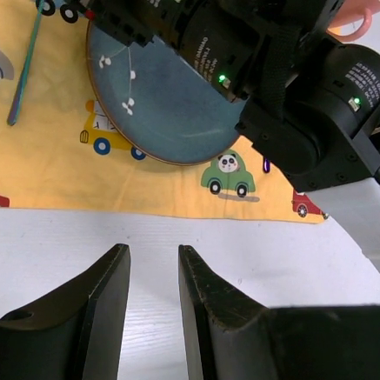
(1) What's the horizontal offset of the plate at (163,113) from the tool tip in this view? No need to be exact.
Solution: Right: 4 millimeters.
(2) What's the lateral misalignment of the utensil at (26,66) relative to the jaws?
A: right: 125 millimeters
B: left: 125 millimeters
Solution: B
(3) how much further forward from the fingertips to the utensil at (26,66)
A: 345 millimeters
B: 228 millimeters
Solution: B
(4) How far forward, along the gripper's axis, is the plate at (163,113) from the tips of the jaws?
A: 498 millimeters
B: 247 millimeters
Solution: B
